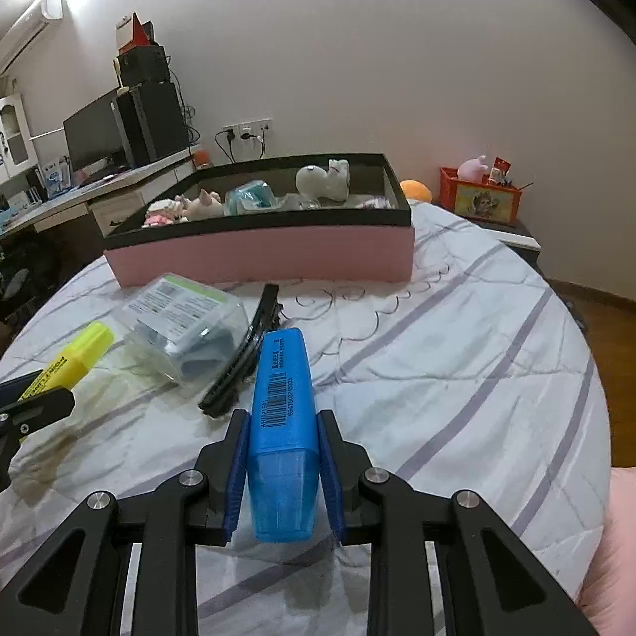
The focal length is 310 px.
Does a 5 cm opening suffice to grasp the blue highlighter at <281, 425> across its width?
[A] No
[B] Yes
B

How far do you reckon the monitor at <94, 131> is from the black hair clip at <238, 360>?
[A] 1720.3 cm
[B] 375.0 cm
[C] 175.1 cm
[D] 803.2 cm
C

The black hair clip at <238, 360> vs the monitor at <94, 131>, which is nearer the lens?
[A] the monitor
[B] the black hair clip
B

